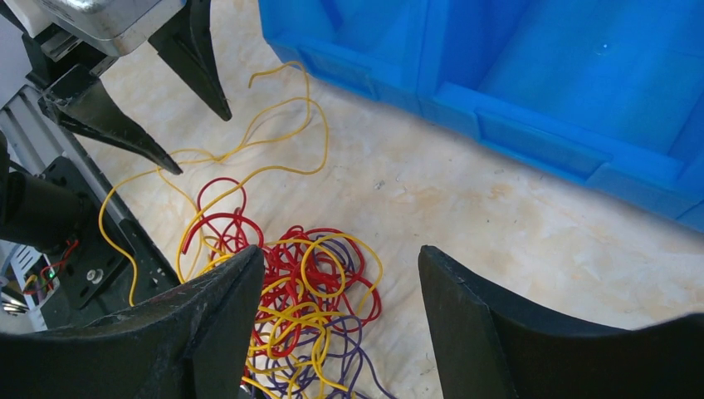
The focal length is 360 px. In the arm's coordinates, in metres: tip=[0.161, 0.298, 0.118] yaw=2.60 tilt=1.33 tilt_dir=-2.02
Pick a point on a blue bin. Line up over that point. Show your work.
Blue bin: at (560, 78)
Where the gripper would land: (398, 297)
Offset right in the picture ≈ 0.128 m
Offset up in the picture ≈ 0.144 m
Picture right, in the arm's axes = (cos(yaw), sin(yaw)) = (cos(2.60), sin(2.60)) = (-0.857, 0.516)
Picture up, in the arm's axes = (-sin(yaw), cos(yaw)) = (-0.516, -0.857)
Move = offset right · picture right + offset up · picture up = 0.128 · (-0.857, 0.516) + 0.144 · (-0.516, -0.857) = (-0.184, -0.057) m
Goal = tip + move = (0.161, 0.298) + (-0.184, -0.057) = (-0.023, 0.241) m
Distance to move = √((-0.184)² + (-0.057)²) = 0.193 m
Lined up to begin with (within 0.02 m)? 0.193 ≥ 0.02, so no
